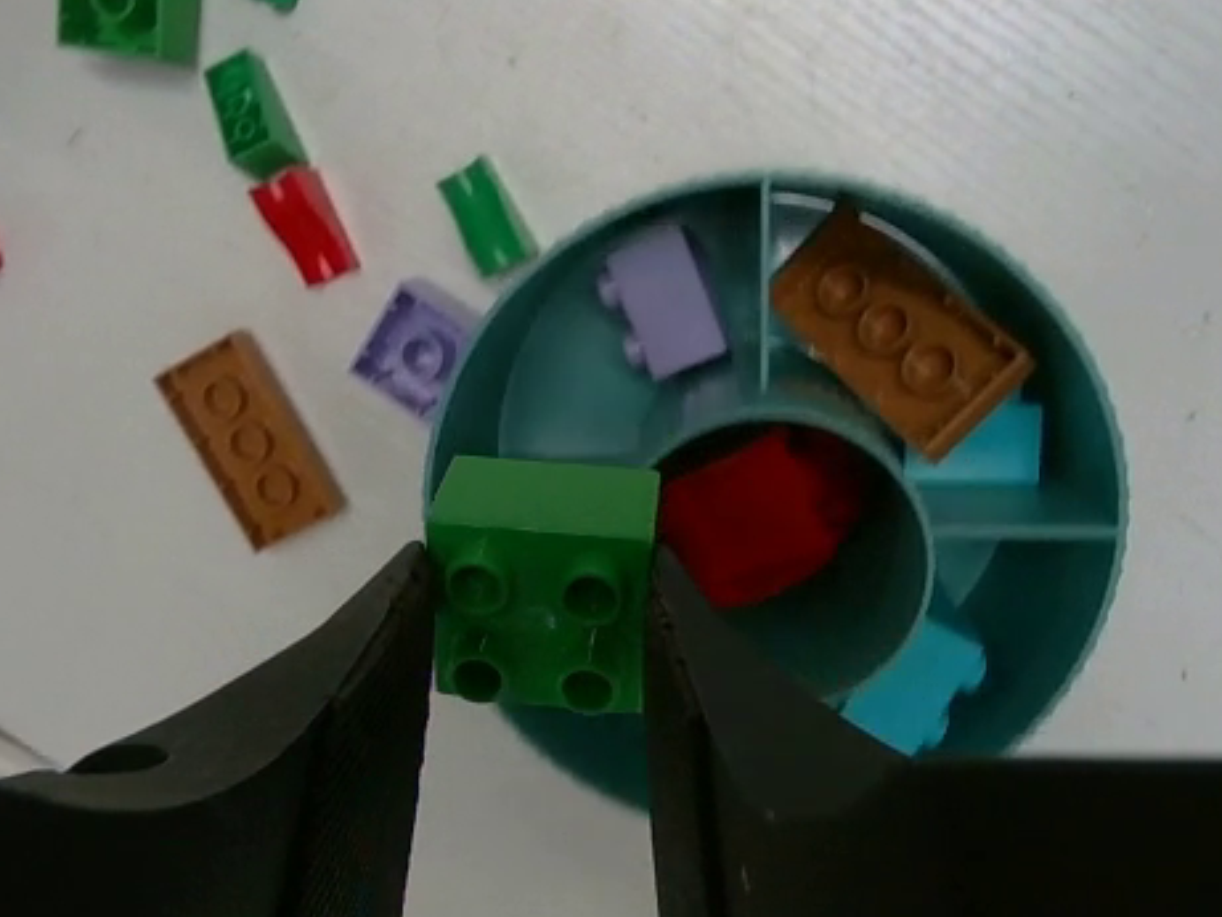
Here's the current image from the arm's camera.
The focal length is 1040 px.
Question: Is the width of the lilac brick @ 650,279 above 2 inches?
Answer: Nope.

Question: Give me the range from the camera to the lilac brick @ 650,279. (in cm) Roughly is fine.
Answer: 25 centimeters.

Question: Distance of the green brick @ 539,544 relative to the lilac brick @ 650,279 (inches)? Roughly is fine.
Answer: 5 inches.

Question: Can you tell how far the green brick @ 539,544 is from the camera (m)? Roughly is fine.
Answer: 0.14 meters.

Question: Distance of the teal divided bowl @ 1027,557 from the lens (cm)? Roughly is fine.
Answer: 25 centimeters.

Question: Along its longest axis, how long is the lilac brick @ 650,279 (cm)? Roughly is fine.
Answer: 3 centimeters.

